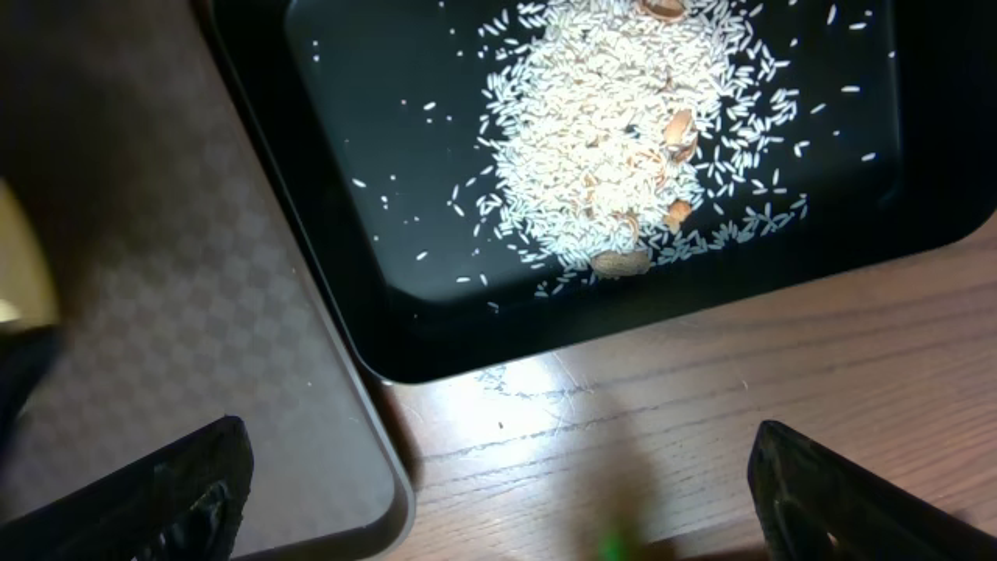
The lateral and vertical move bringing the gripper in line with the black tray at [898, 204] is 18.9 centimetres to the right and 0.5 centimetres up.
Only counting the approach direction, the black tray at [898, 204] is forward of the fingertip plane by 15.8 centimetres.
